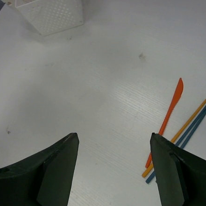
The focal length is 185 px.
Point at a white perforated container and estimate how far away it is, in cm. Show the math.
Location: (54, 14)
Edge pixels: (25, 18), (83, 18)
Apparent size = 83 - 25 = 58 px
Real size ≈ 13.4 cm
Distance from the camera = focal length * real size / apparent size = 185 * 13.4 / 58 = 42.7 cm
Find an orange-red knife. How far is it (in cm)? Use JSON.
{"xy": [171, 108], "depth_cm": 35.4}
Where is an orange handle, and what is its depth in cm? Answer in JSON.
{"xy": [189, 122], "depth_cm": 34.0}
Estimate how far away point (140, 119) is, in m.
0.365
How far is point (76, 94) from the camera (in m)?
0.415
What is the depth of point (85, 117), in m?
0.395
